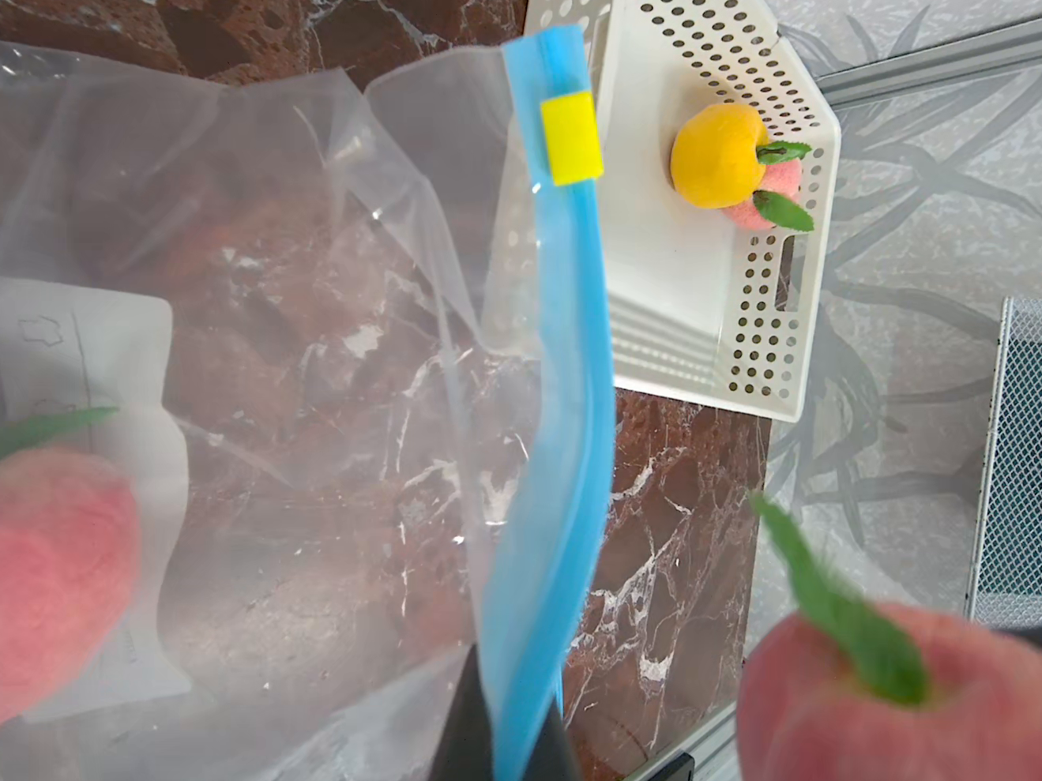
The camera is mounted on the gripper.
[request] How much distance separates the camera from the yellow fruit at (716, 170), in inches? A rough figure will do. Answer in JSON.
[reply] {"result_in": 16}
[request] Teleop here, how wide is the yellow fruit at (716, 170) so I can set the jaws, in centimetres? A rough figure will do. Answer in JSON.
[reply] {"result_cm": 6}
